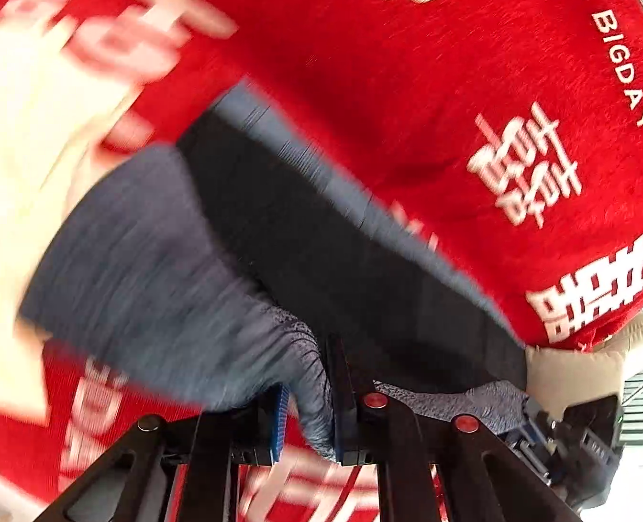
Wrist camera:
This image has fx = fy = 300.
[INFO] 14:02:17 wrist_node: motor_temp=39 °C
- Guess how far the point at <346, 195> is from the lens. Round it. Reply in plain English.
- The point at <346, 195> sits 33 cm from the camera.
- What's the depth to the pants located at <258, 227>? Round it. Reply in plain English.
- The depth of the pants located at <258, 227> is 25 cm.
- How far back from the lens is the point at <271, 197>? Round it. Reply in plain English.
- The point at <271, 197> is at a depth of 26 cm.
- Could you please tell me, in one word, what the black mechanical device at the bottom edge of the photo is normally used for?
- Gripping
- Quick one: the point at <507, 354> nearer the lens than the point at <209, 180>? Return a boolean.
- False
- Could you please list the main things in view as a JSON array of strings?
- ["red fabric with white printed characters", "dark grey and black garment", "black gripper at the bottom edge", "black mechanical device at the right"]
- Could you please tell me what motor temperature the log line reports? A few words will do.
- 39 °C
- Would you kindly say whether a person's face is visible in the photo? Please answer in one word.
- No
